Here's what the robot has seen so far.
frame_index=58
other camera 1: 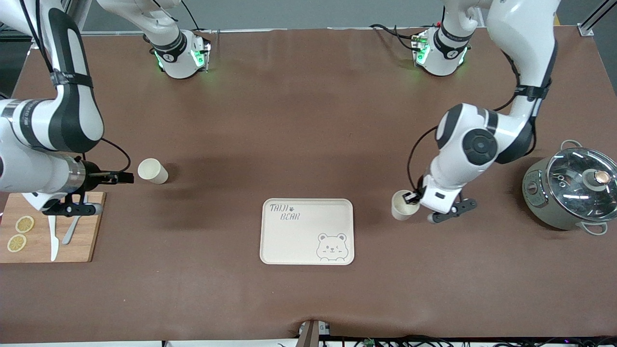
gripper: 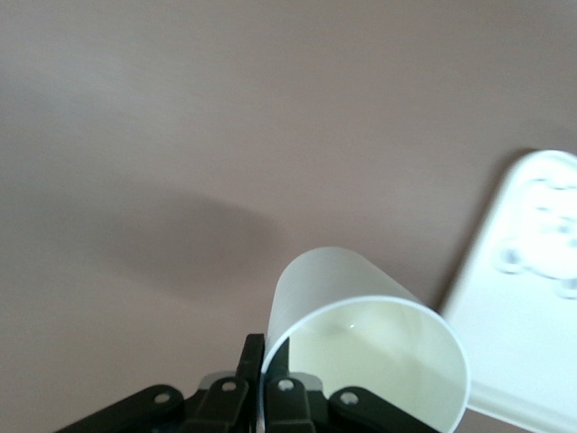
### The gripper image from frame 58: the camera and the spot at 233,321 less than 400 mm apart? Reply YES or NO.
YES.

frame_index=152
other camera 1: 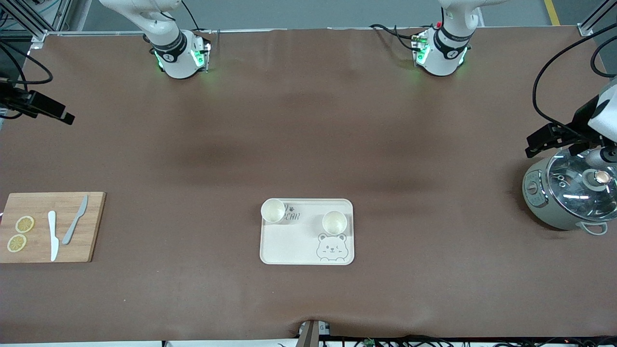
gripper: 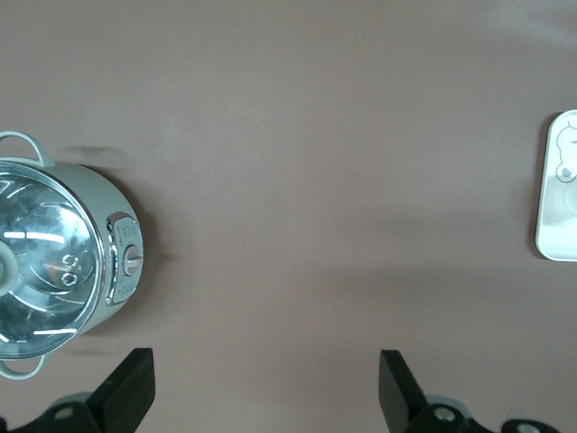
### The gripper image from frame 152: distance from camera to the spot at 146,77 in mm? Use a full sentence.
The z-distance from the camera to the spot at 146,77 is 567 mm.

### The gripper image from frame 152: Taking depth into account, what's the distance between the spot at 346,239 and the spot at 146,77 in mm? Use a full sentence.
From the spot at 346,239 to the spot at 146,77 it is 381 mm.

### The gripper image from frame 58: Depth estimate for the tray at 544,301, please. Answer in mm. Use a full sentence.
The camera is separated from the tray at 544,301 by 316 mm.

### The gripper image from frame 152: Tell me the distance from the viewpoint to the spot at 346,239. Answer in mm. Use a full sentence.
The range from the camera to the spot at 346,239 is 579 mm.

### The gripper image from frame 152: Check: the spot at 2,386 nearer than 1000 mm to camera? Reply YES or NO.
YES.

